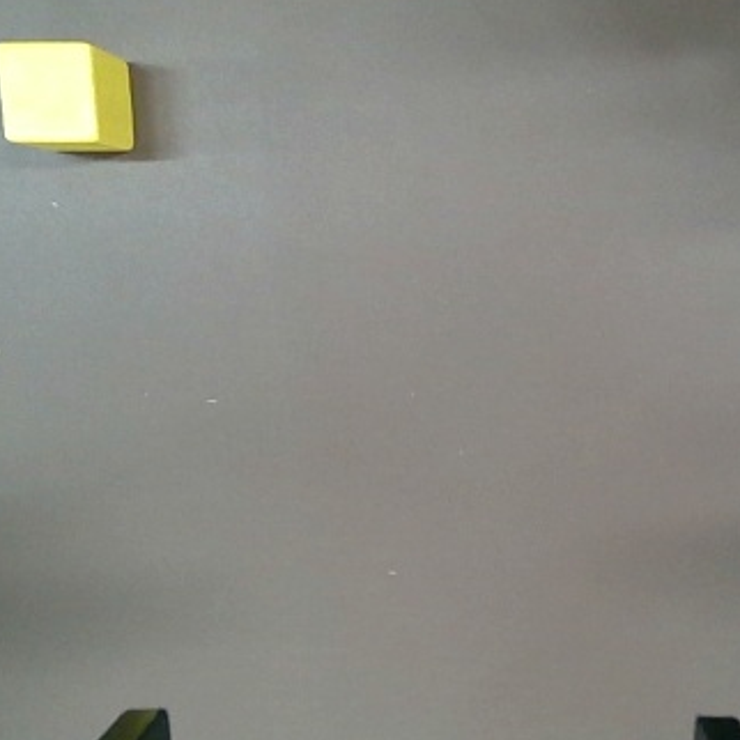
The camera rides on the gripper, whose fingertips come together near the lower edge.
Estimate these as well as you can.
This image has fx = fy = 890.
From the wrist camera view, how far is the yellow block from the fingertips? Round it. approximately 17 in
